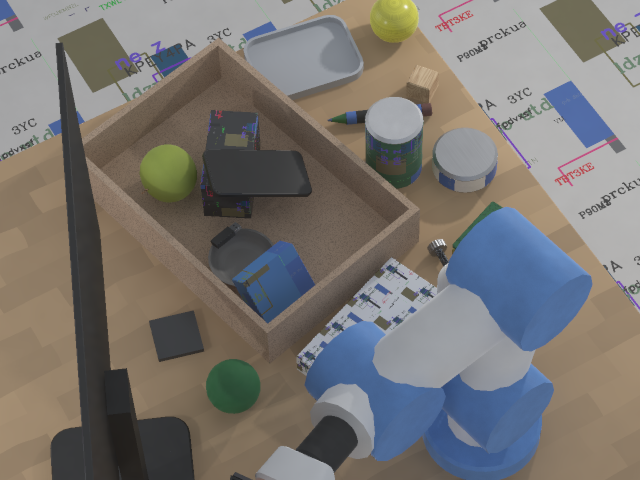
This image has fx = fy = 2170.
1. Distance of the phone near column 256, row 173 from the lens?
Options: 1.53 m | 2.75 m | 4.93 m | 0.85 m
2.75 m
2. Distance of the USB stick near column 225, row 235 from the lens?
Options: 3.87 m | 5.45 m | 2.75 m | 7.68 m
2.75 m
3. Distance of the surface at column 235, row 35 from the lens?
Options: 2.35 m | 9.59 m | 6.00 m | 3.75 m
3.75 m
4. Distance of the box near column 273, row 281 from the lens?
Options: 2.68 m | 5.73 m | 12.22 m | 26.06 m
2.68 m
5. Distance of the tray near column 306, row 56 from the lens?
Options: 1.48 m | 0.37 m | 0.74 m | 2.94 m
2.94 m
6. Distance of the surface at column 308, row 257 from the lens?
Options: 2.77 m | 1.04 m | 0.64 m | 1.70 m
2.77 m
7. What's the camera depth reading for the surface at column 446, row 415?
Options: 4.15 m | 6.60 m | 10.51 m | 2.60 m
2.60 m
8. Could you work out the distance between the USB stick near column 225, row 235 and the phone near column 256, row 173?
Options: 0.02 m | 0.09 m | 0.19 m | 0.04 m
0.09 m
